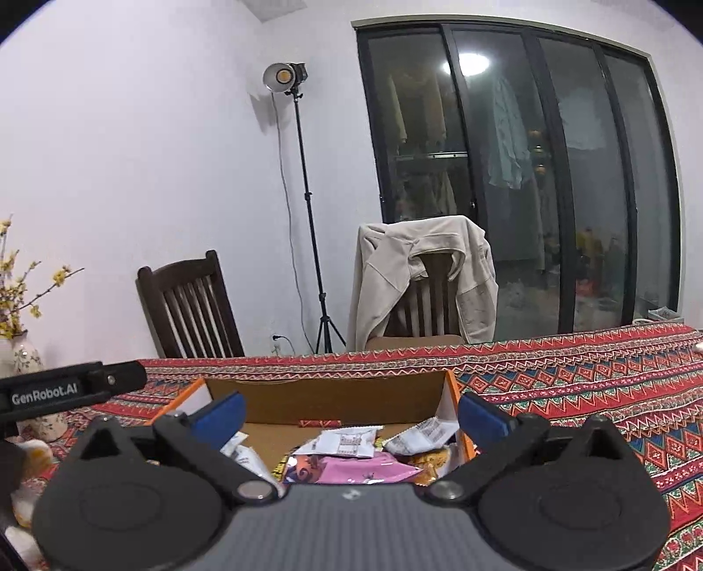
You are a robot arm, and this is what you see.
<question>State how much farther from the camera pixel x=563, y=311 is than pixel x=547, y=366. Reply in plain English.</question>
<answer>Roughly 1.31 m farther from the camera.</answer>
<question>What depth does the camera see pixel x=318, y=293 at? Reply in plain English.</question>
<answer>I'd estimate 1.79 m.</answer>
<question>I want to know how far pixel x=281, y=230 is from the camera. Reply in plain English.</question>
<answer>About 1.64 m.</answer>
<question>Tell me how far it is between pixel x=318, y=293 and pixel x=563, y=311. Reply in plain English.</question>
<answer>About 1.53 m, straight-line.</answer>
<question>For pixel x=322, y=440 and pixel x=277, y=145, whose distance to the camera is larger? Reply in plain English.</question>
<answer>Pixel x=277, y=145 sits farther back.</answer>
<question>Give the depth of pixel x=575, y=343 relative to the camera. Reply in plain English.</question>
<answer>Maybe 0.48 m.</answer>
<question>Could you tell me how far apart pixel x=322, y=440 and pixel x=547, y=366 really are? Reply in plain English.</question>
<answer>The distance is about 0.38 m.</answer>
